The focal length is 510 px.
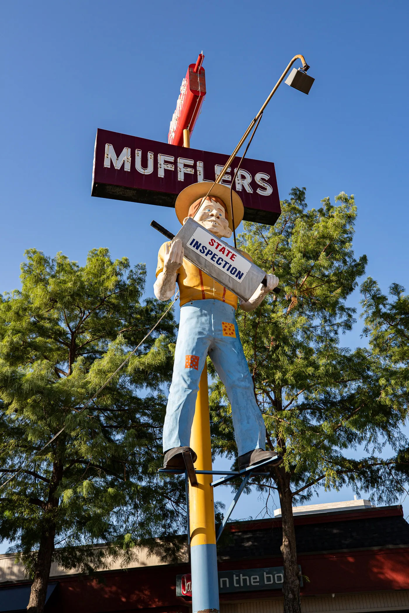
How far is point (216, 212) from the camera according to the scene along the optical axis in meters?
4.94

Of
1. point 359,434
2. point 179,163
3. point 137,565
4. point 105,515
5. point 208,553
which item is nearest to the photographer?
point 208,553

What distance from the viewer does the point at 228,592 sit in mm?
11414

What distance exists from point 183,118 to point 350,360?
5478 millimetres

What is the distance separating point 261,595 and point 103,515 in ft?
18.2

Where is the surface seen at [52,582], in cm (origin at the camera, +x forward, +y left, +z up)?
(1263, 377, -683)

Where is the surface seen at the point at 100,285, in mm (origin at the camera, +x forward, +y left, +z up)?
(11789, 2389, 482)

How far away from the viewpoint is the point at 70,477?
390 inches

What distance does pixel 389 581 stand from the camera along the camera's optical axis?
10.9 meters

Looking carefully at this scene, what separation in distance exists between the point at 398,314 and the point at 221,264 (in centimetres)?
842

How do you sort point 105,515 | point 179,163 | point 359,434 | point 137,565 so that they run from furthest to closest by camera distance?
point 137,565 → point 359,434 → point 105,515 → point 179,163

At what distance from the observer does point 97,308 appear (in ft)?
39.4

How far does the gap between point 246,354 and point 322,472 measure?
2.51 m

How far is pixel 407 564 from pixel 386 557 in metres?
0.44

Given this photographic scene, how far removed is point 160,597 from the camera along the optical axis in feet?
39.7

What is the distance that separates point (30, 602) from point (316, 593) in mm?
5998

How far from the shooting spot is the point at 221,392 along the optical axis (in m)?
9.77

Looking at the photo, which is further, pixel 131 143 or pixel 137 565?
pixel 137 565

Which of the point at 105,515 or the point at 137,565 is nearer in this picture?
the point at 105,515

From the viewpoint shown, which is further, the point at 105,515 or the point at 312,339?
the point at 312,339

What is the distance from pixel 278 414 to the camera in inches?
364

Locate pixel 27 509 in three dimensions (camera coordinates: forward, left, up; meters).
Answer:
(9.05, 3.13, -3.60)

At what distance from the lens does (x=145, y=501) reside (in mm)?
9219
